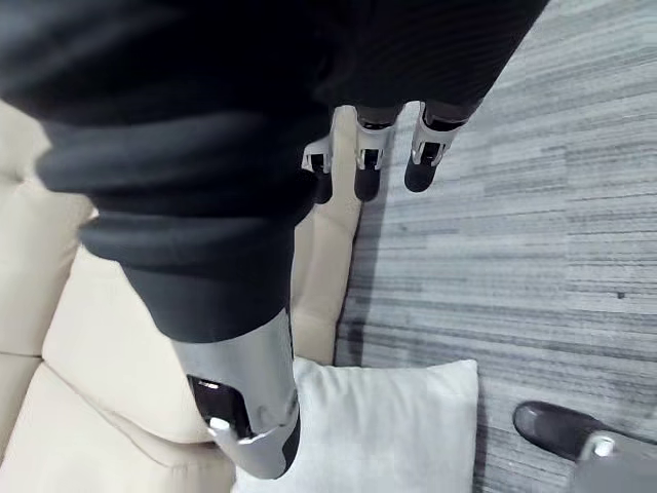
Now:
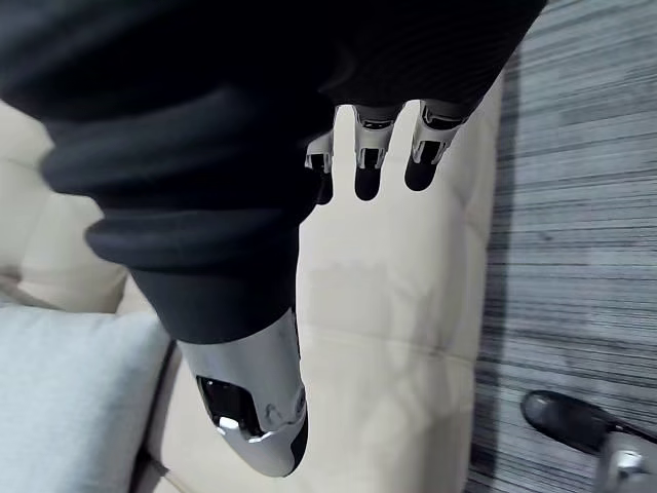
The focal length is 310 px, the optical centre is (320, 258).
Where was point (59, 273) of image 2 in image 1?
[19, 255]
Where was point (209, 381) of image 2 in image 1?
on the gripper
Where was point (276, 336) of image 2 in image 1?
on the gripper
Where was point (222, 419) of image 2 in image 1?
on the gripper
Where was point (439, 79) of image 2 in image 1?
on the gripper
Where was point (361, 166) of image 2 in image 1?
on the gripper
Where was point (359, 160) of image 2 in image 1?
on the gripper
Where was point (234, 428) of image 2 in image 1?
on the gripper
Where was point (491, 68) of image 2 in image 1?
on the gripper
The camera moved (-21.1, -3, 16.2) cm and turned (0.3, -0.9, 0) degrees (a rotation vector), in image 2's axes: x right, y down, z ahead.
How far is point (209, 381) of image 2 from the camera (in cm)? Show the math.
Match in image 1: it moves with the camera, so can't triangulate
Depth: about 7.0 cm
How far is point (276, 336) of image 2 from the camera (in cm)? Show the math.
Match in image 1: it moves with the camera, so can't triangulate
Depth: about 7.0 cm
